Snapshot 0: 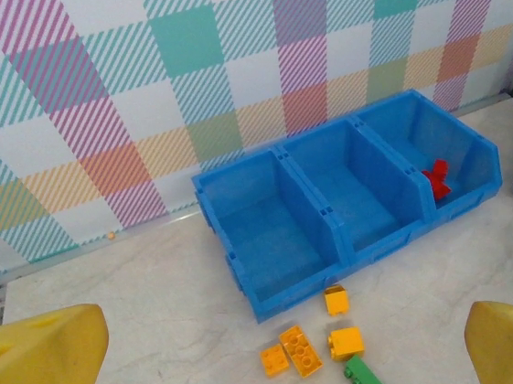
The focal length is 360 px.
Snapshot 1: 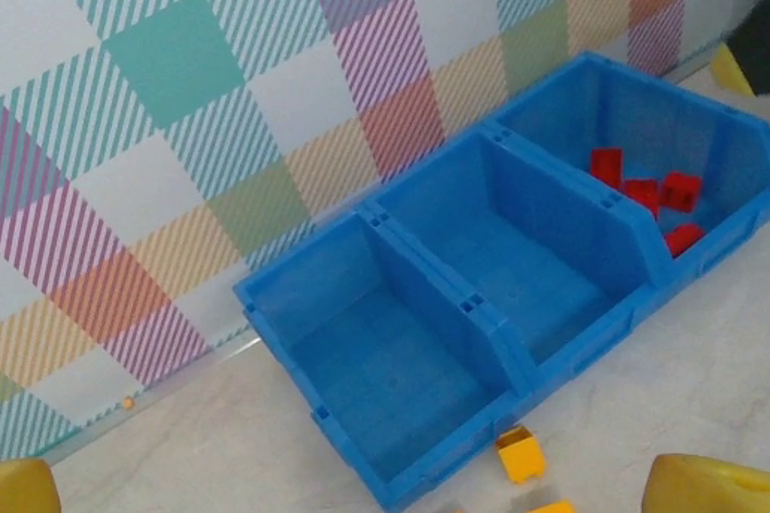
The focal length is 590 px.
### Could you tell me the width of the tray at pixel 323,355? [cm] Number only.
24.6

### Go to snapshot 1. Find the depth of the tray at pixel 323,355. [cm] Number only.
61.3

